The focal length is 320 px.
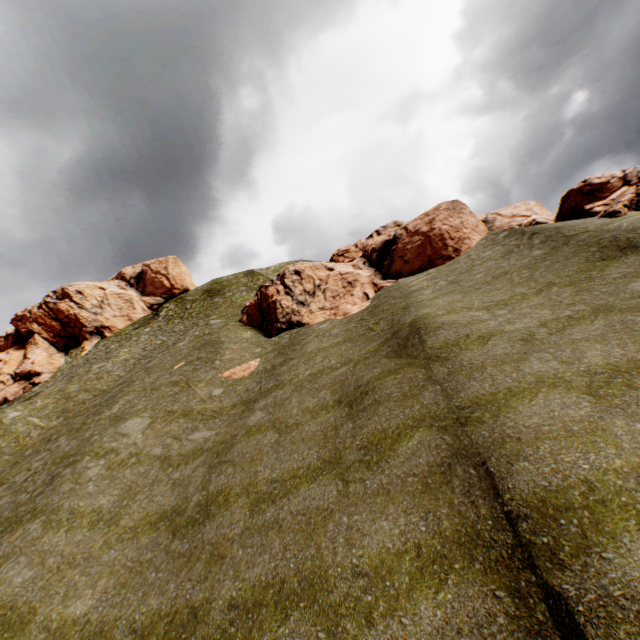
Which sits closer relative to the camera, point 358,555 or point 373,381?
point 358,555

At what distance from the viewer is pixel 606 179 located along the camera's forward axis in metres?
22.6

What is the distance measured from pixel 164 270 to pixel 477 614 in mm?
61188

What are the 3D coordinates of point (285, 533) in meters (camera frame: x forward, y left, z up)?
(7.84, 0.84, -5.23)

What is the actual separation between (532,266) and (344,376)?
1041cm

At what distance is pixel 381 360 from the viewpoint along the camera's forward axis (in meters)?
13.4

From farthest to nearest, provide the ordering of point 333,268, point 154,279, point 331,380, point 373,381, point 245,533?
point 154,279
point 333,268
point 331,380
point 373,381
point 245,533

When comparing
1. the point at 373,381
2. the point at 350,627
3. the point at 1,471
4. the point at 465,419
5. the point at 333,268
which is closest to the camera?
the point at 350,627

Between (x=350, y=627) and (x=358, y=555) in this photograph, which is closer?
(x=350, y=627)

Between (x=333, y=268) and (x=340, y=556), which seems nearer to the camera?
(x=340, y=556)

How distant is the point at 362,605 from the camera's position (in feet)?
18.0

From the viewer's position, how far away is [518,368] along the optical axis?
8680 millimetres

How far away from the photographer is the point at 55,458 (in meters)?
17.7

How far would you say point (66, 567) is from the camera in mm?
10242

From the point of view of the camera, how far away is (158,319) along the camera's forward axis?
46.3 m

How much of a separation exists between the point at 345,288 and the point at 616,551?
2409cm

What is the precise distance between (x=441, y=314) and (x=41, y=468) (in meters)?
22.2

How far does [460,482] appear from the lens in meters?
6.48

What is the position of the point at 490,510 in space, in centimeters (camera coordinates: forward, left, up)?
(566, -302, -337)

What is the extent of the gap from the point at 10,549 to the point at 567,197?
3660cm

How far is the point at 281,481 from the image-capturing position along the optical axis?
9.72 meters

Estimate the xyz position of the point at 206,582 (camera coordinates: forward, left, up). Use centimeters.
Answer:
(779, 276, -639)

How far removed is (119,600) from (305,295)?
2386 centimetres
